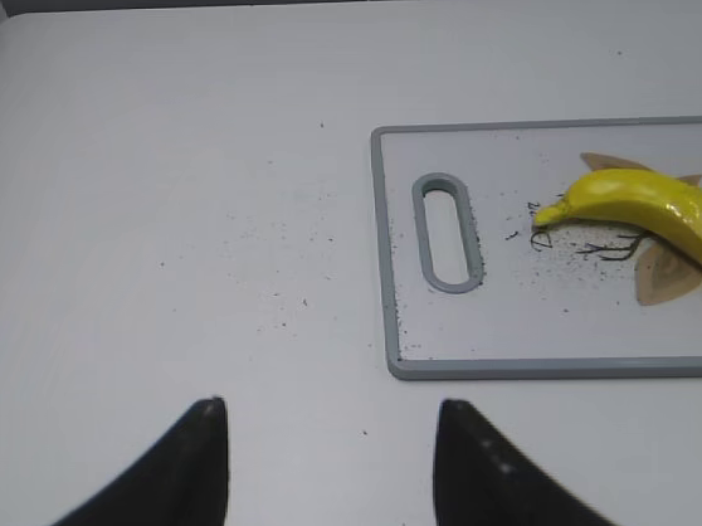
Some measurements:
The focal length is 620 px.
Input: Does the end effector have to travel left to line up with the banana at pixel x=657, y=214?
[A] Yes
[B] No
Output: [B]
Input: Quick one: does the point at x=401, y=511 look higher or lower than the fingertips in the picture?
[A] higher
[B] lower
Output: [B]
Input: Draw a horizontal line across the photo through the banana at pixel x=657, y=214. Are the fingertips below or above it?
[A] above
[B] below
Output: [B]
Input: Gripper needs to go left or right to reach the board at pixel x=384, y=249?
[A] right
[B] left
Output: [A]
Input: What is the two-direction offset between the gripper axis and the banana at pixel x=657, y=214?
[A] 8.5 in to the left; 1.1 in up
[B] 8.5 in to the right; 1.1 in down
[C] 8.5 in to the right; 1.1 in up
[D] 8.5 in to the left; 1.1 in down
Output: [B]
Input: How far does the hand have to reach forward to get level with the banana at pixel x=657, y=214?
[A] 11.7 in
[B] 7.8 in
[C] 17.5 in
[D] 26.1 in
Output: [A]
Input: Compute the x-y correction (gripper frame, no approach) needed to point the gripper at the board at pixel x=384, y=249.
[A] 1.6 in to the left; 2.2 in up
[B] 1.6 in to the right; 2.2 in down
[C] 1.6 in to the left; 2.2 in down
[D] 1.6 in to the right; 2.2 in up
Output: [B]
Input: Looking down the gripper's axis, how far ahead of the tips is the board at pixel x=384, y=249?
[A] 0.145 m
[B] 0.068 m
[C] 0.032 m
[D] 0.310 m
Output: [D]
